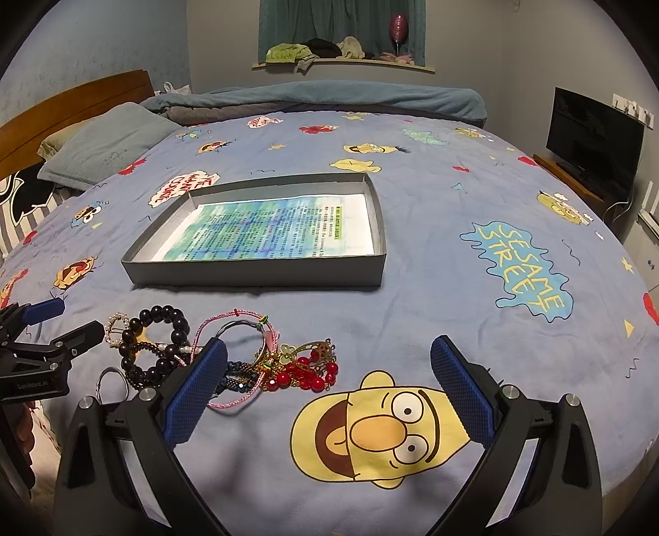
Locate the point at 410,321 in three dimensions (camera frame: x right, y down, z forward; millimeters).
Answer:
(67, 41, 192)

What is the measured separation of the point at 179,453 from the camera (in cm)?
12.6

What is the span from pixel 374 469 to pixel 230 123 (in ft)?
3.824

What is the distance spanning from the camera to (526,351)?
0.161m

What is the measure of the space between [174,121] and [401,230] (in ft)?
4.442

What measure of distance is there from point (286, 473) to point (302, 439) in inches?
1.09

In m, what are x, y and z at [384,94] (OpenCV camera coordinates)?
(0.264, -0.807, 0.941)

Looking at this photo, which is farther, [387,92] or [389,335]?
[387,92]

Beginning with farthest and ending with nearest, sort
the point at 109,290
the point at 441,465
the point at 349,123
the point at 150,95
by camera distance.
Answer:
the point at 150,95
the point at 349,123
the point at 109,290
the point at 441,465

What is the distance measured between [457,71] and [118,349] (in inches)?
105.28

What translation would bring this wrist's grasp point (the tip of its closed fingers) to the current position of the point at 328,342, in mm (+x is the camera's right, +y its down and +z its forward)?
(1, 16, 52)

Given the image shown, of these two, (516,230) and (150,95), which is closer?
(516,230)

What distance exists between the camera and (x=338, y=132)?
0.684 metres

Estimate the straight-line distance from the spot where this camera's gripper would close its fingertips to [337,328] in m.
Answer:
0.063

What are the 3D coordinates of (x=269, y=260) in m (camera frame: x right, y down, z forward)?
(-0.047, -0.008, 0.206)

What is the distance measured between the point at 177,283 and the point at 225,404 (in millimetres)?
141

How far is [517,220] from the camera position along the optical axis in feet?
0.993

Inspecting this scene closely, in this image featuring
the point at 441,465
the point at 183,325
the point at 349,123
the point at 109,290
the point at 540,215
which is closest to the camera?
the point at 441,465

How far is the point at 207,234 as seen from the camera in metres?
0.312

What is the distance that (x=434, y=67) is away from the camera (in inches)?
60.88

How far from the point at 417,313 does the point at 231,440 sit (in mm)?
173

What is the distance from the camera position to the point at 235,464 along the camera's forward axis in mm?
125

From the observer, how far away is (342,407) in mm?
152

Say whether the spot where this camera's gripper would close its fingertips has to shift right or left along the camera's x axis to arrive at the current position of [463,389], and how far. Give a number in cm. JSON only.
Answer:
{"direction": "right", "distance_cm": 4.9}

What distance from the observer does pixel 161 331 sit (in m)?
0.201

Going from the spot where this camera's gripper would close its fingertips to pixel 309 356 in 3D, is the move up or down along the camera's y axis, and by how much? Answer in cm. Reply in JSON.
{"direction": "down", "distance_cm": 2.6}

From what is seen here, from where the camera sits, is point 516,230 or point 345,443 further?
point 516,230
